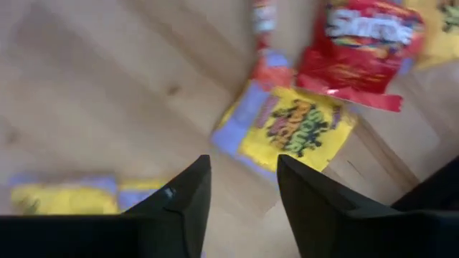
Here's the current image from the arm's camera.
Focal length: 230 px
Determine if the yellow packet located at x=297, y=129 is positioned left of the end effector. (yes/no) No.
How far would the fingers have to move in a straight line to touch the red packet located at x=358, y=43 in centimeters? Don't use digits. Ten centimetres.
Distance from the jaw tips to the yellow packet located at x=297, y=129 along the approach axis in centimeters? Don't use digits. Six centimetres.
